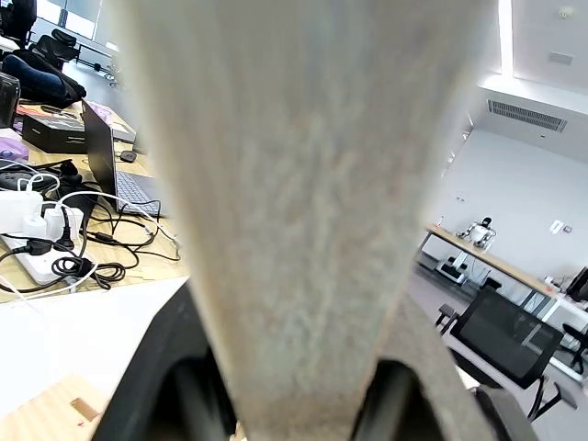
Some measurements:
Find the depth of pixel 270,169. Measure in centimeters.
3.8cm

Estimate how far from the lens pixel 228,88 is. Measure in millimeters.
34mm

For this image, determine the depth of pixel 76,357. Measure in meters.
0.401m

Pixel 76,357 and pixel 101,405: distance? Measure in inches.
3.3in

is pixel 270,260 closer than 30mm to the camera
no

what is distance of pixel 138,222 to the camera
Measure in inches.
31.8in

